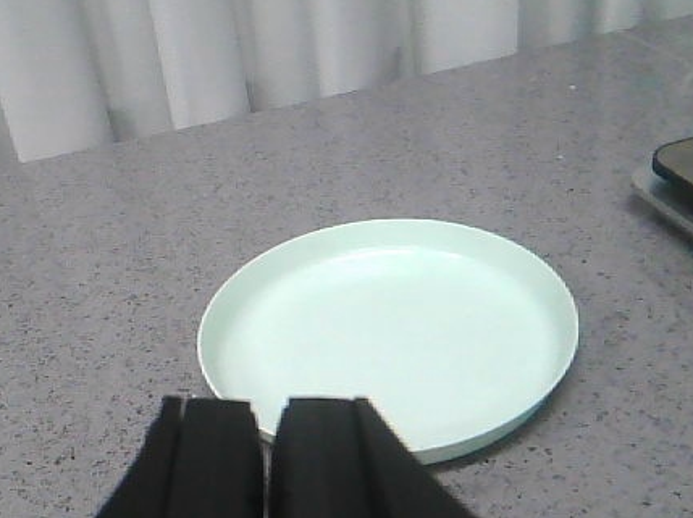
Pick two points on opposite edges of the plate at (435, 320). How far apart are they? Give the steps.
True size: about 18.1 cm
Opposite edges: (207, 307), (569, 362)
Size in pixels = sqrt((569 - 207)^2 + (362 - 307)^2) = 366 px
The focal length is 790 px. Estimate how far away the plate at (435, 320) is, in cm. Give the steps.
Distance from the camera = focal length * true size / size in pixels = 790 * 18.1 / 366 = 39.1 cm
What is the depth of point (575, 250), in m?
0.446
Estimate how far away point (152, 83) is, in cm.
69.4
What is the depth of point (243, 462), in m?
0.098
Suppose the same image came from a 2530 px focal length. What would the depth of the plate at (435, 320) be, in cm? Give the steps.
Distance from the camera = focal length * true size / size in pixels = 2530 * 18.1 / 366 = 125.1 cm
